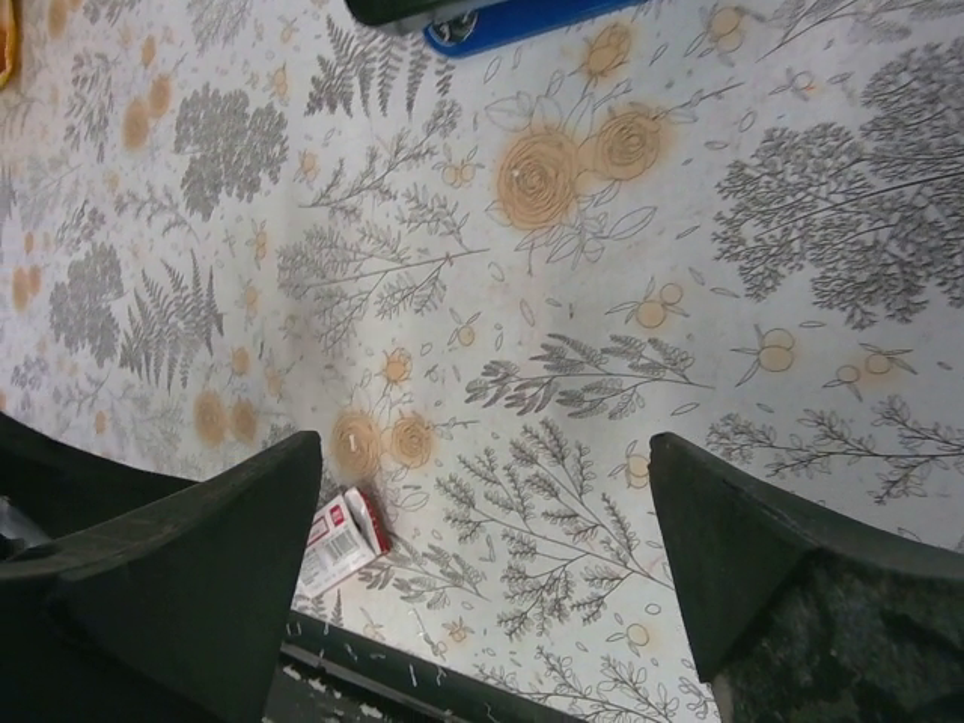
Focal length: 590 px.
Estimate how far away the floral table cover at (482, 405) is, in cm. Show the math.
Actual span ≈ 29.3 cm
Opposite edges: (482, 54), (482, 678)
Apparent span = 678 − 54 = 624 px
Depth = focal length × actual span / apparent span = 590 × 29.3 / 624 = 27.7 cm
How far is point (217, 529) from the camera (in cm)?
9.1
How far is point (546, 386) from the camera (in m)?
0.256
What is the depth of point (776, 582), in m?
0.082
